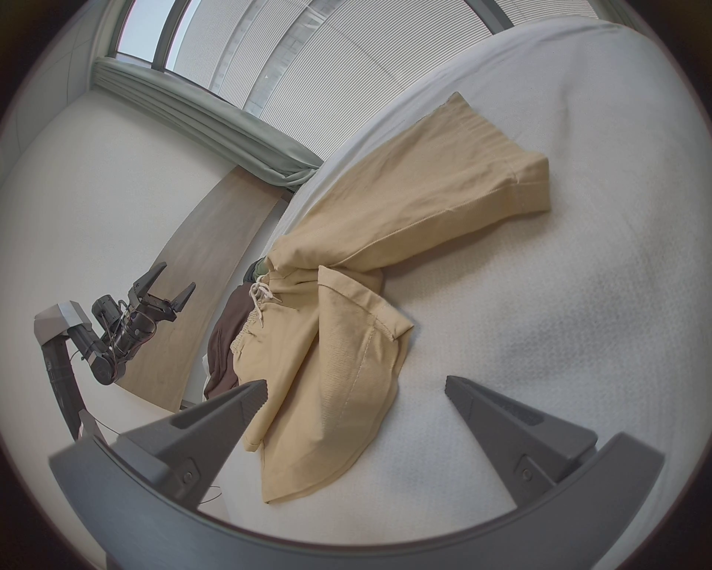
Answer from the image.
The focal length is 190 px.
* **the spot at pixel (286, 198) to the spot at pixel (336, 454) depth separation (centimetres):** 119
* **depth to the spot at pixel (261, 374) (centimetres):** 23
* **the spot at pixel (232, 345) vs the spot at pixel (418, 244) closest:** spot at pixel (418, 244)
